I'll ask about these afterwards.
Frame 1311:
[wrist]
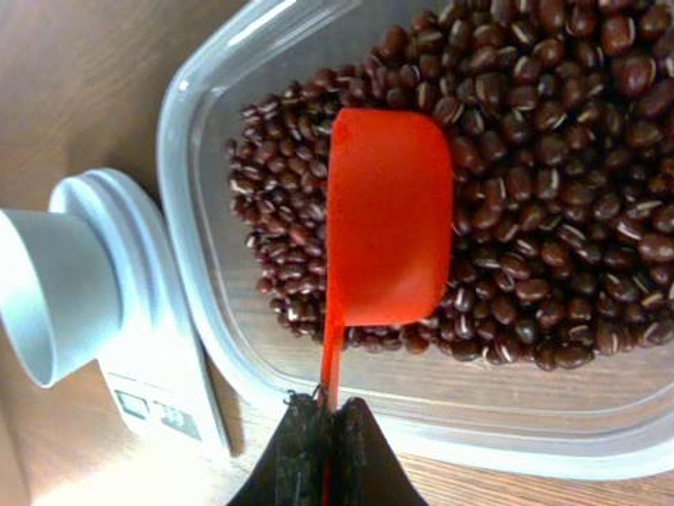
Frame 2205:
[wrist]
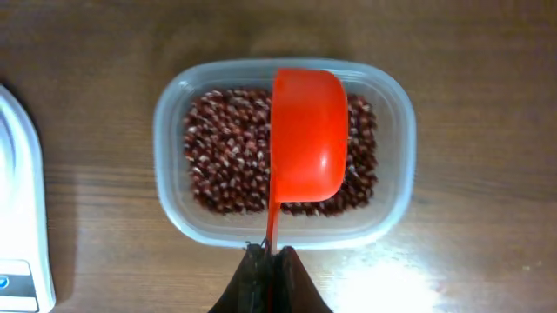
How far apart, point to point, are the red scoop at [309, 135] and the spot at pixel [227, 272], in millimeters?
214 mm
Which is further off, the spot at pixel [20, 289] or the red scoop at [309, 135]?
the spot at pixel [20, 289]
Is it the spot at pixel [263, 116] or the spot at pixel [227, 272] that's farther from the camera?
the spot at pixel [227, 272]
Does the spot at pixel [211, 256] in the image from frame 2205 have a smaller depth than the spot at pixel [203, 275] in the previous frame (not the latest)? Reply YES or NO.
NO
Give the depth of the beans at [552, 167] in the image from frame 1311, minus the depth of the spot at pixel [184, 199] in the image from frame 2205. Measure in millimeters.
-81 mm
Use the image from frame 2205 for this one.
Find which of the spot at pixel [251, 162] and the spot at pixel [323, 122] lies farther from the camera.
the spot at pixel [251, 162]
